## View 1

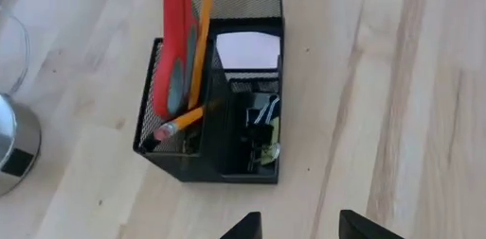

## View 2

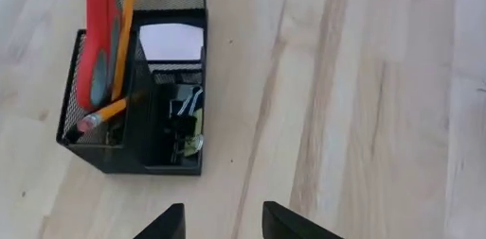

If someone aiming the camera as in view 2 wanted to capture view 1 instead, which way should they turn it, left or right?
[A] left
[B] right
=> A
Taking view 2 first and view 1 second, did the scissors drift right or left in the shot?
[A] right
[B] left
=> A
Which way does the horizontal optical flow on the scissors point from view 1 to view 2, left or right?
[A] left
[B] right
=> A
